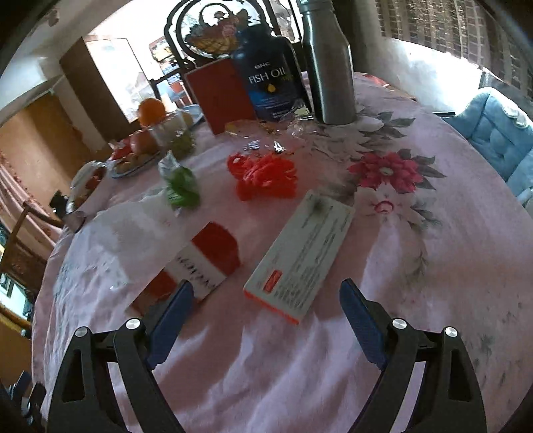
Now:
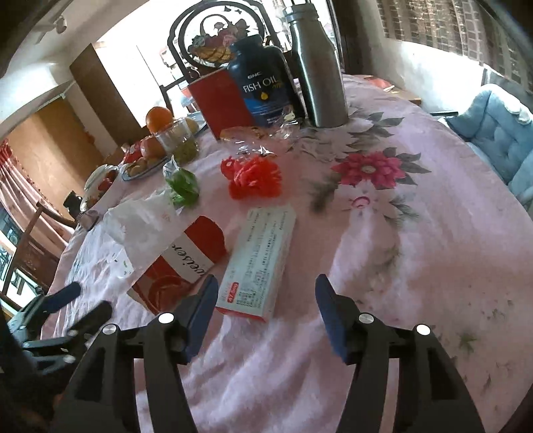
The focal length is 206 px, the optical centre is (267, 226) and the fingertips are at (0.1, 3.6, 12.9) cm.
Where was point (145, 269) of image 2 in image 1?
[145, 284]
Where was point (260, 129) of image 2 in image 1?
[268, 124]
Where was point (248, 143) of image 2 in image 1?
[258, 138]
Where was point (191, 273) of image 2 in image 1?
[201, 288]
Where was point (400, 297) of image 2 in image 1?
[430, 306]
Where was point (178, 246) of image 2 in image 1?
[184, 257]
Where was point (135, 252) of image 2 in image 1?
[131, 262]
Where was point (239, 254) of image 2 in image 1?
[259, 266]
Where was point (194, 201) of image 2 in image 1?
[195, 202]
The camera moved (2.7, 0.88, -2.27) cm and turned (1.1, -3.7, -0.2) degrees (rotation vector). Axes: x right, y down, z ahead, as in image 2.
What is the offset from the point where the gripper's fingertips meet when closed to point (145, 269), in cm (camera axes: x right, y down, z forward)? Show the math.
Same point in image 1: (145, 284)
Lens distortion: significant, but it mostly cancels in the depth
With the camera's turn undone = (145, 284) rotated by (-1.1, 3.7, 0.2) degrees = (162, 286)
Shift in x = 162 − 145 = 17 px
Pixels from centre = 162 − 267 = -105 px
Depth = (focal length × move right − pixels from centre × move ahead) / shift = (206 × 2.7 − (-105) × (-2.27)) / 17 = (556.2 − 238.35) / 17 = 317.85 / 17 = 18.7 cm
Right of the camera ≈ -13.0 cm
Down from the camera ≈ 4.6 cm
Offset = (right, down, depth) − fingertips = (-13.0, 4.6, 18.7) − (0.1, 3.6, 12.9) = (-13.1, 1.0, 5.8) cm
Would closing now pinch that exact spot? no
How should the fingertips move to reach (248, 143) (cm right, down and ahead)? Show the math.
Same point in image 1: (258, 138)
Lens distortion: small
With the camera's turn undone = (258, 138) rotated by (-1.1, 3.7, 0.2) degrees = (272, 143)
Shift in x = 272 − 248 = 24 px
Pixels from centre = 272 − 267 = 5 px
Depth = (focal length × move right − pixels from centre × move ahead) / shift = (206 × 2.7 − 5 × (-2.27)) / 24 = (556.2 − (-11.35)) / 24 = 567.55 / 24 = 23.6 cm
Right of the camera ≈ -2.4 cm
Down from the camera ≈ -10.2 cm
Offset = (right, down, depth) − fingertips = (-2.4, -10.2, 23.6) − (0.1, 3.6, 12.9) = (-2.5, -13.8, 10.7) cm
Would closing now pinch that exact spot? no
